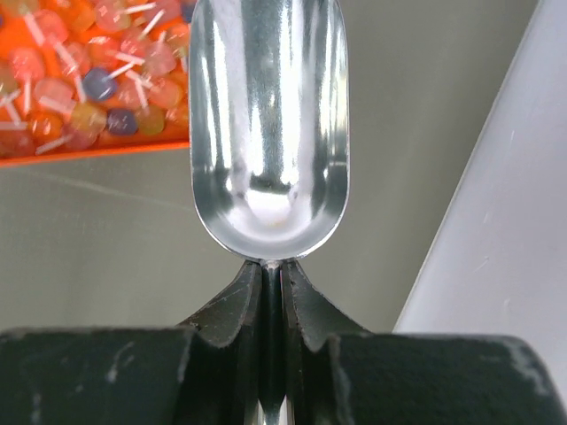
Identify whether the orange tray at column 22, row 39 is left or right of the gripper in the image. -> From what I can see, left.
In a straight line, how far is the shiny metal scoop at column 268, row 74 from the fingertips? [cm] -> The fingertips are 7.5 cm from the shiny metal scoop at column 268, row 74.
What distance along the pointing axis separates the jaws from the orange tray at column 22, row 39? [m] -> Close to 0.165 m.
